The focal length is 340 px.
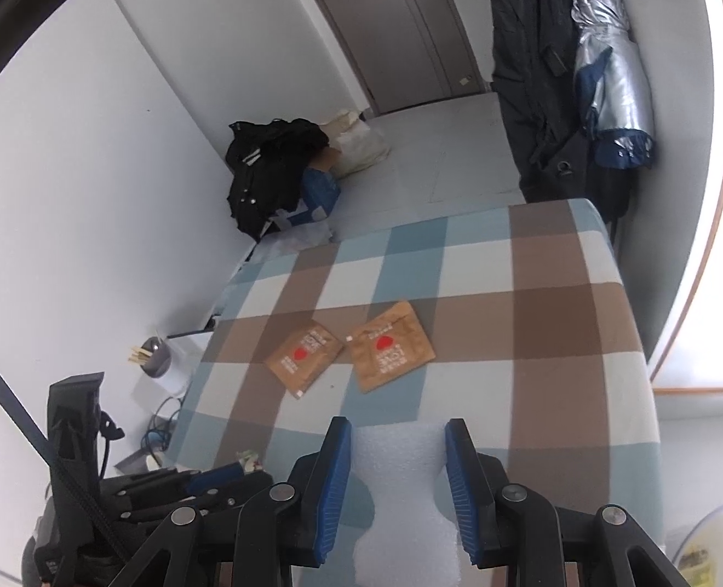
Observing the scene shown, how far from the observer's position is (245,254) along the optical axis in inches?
54.11

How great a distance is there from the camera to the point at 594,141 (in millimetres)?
282

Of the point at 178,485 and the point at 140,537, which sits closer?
the point at 140,537

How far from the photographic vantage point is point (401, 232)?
1.195ft

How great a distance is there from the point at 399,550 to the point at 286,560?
0.169 feet

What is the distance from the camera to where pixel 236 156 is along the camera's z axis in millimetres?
1291

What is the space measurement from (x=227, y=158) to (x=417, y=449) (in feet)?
4.86

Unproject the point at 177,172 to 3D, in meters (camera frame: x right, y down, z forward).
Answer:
(-0.705, -0.480, 1.094)

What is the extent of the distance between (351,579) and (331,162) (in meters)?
1.41

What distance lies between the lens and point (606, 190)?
1.093 ft

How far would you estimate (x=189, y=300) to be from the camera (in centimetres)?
114.1

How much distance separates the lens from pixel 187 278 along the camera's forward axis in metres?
1.14

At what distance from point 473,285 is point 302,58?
7.107 feet

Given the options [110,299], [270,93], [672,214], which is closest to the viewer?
[672,214]

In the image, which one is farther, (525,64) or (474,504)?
(525,64)

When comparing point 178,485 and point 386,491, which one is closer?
point 386,491

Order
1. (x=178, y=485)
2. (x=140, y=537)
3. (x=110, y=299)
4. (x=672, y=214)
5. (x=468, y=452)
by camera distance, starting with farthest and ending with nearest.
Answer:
(x=110, y=299)
(x=672, y=214)
(x=178, y=485)
(x=140, y=537)
(x=468, y=452)

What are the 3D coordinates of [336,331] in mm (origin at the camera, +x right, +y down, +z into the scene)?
(-23, 35, 310)

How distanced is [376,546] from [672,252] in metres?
0.37

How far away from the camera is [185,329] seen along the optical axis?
1.11 meters

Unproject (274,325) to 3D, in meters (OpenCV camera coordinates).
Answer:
(-0.095, 0.033, 0.359)

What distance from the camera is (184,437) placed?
31.3cm

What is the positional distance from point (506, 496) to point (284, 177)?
1255mm
